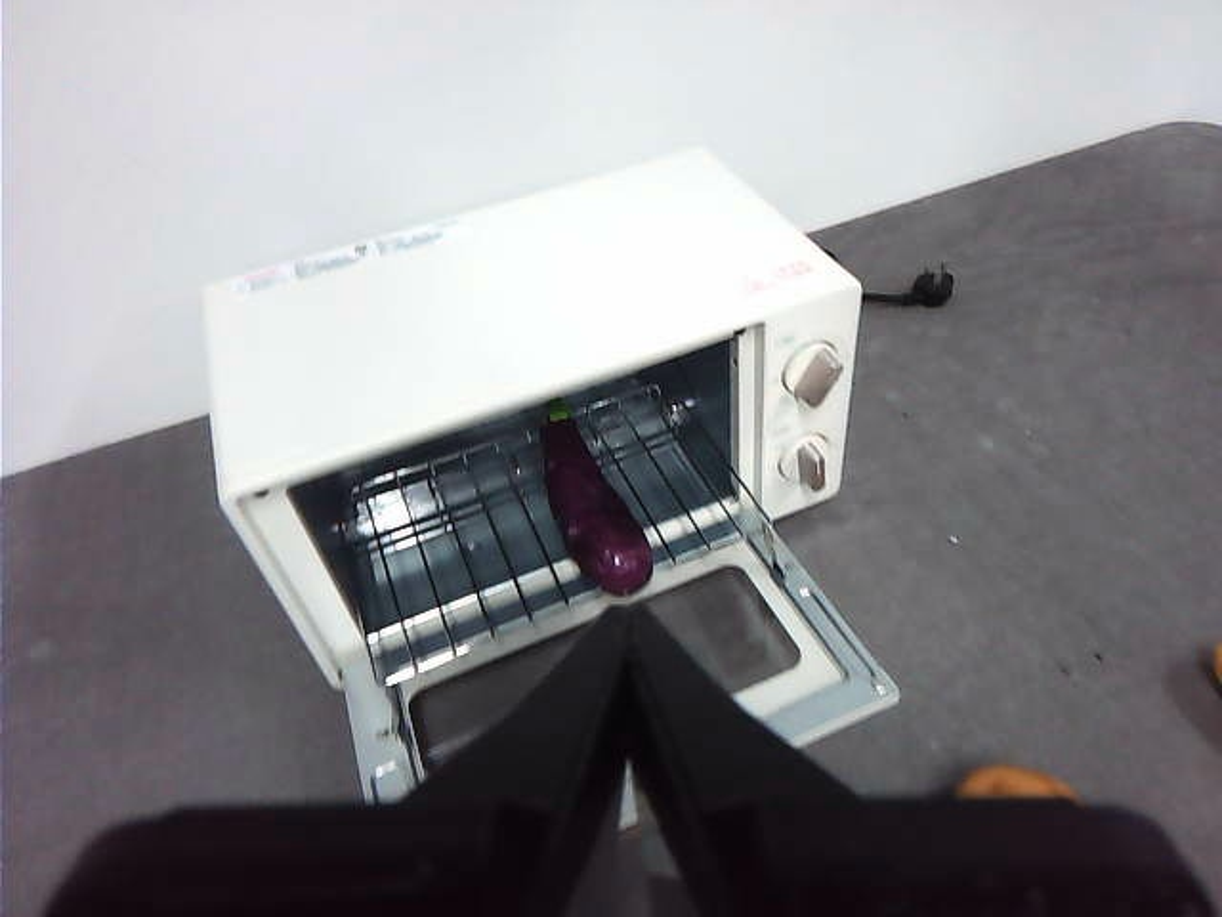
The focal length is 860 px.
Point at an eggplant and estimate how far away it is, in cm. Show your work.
Location: (596, 522)
Opposite edges: (557, 528), (615, 491)
Size in the image = √((615 - 557)² + (528 - 491)²) = 69 px
True size ≈ 4.2 cm
Depth = focal length × true size / size in the image = 860 × 4.2 / 69 = 52.3 cm
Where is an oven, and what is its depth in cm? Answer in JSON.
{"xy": [518, 308], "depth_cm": 50.3}
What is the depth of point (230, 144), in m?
0.666
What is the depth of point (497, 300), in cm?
51.0
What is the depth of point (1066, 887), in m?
0.051
